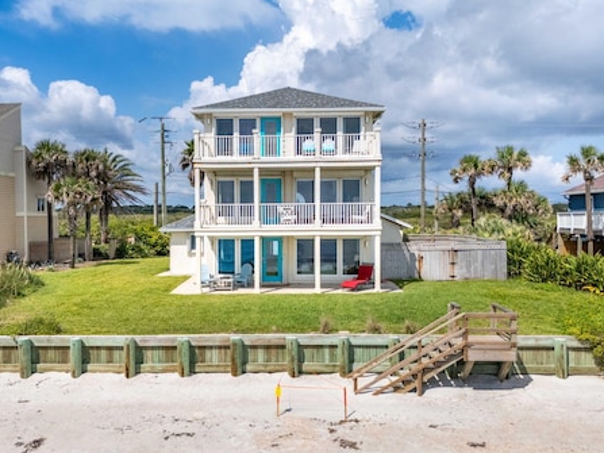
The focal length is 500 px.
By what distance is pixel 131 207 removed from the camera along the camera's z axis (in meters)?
35.3

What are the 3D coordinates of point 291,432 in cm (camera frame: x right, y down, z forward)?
(-20, 373, 905)

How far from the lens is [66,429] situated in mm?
9037

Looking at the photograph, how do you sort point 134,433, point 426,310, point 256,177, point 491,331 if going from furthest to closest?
point 256,177 → point 426,310 → point 491,331 → point 134,433

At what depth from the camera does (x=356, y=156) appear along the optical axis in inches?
814

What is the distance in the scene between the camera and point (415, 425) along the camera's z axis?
948cm

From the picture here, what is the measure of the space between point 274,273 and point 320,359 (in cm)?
1073

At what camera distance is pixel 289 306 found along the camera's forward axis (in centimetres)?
1700

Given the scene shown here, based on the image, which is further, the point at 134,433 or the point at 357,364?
the point at 357,364

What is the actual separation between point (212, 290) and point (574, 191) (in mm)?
25128

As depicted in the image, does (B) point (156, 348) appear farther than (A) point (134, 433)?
Yes

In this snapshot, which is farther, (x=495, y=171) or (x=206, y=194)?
(x=495, y=171)

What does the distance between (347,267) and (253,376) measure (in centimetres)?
1168

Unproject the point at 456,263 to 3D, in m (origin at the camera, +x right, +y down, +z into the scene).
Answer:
(6.82, 1.63, 22.68)

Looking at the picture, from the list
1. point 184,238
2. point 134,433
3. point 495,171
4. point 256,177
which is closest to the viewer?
point 134,433

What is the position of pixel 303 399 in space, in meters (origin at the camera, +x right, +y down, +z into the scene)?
(0.02, 3.62, 10.46)

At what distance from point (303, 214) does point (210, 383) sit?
1072cm

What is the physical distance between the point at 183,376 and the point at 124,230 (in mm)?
26488

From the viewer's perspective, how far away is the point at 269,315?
15.6m

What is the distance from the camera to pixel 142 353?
11.7 meters

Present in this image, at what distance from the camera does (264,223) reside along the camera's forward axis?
68.9 feet

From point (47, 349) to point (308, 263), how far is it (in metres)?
12.7

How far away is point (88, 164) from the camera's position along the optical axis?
102ft
